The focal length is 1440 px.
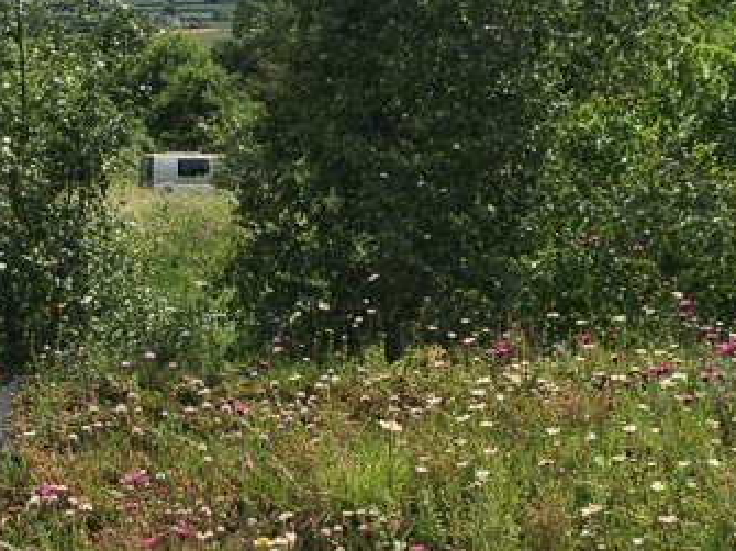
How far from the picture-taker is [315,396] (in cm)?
720

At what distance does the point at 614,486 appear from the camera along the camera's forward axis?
217 inches

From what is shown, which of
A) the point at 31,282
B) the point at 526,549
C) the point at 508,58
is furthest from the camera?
the point at 508,58

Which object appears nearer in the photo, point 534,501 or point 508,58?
point 534,501

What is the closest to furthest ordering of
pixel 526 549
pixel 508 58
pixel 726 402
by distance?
1. pixel 526 549
2. pixel 726 402
3. pixel 508 58

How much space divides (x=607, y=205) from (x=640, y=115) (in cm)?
118

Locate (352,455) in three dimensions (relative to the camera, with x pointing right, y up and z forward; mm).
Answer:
(-63, -741, 5908)

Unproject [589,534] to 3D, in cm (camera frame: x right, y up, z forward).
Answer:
(80, -93, 515)

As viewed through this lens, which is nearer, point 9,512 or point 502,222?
point 9,512

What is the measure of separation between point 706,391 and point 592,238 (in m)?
4.03

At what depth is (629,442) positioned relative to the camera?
235 inches

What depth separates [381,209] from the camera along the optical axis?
10.4 meters

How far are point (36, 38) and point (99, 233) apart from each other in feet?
4.27

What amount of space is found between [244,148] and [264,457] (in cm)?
541

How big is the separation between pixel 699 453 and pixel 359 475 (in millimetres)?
1396

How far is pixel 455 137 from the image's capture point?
34.4ft

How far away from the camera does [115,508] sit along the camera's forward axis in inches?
223

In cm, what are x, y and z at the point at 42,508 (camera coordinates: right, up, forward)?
(-130, -93, 568)

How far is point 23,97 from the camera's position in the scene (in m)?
9.06

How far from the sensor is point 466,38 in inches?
412

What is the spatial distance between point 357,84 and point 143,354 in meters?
3.53

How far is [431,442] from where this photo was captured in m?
6.09
